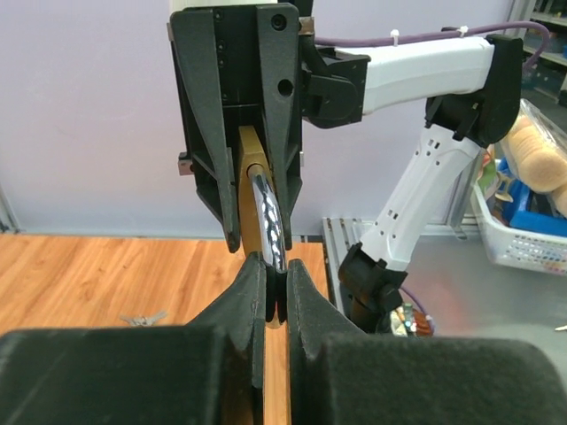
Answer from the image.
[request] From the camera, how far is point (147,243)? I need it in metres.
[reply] 0.786 metres
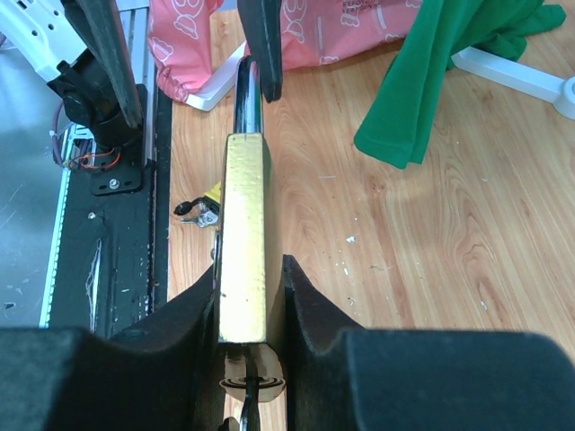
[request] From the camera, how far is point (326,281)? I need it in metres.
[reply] 0.448 metres
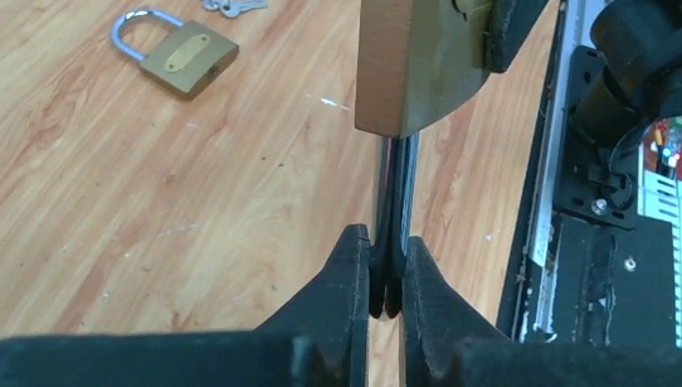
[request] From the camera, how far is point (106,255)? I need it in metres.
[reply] 0.381 metres
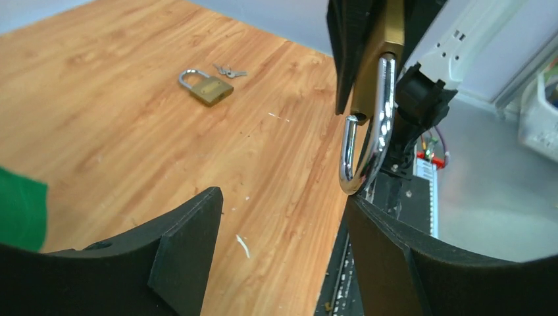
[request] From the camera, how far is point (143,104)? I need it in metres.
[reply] 0.484 metres
